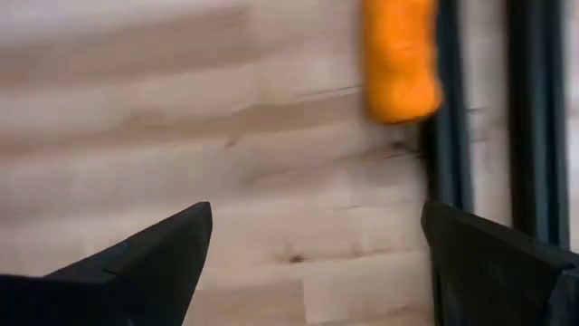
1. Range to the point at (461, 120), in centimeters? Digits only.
17.9
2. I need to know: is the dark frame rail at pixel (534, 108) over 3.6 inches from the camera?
Yep.
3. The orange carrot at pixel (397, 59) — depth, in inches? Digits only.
6.3
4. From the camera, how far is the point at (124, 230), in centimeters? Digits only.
20.3
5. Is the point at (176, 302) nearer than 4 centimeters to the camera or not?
Nope.
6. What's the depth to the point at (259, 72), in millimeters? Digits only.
192
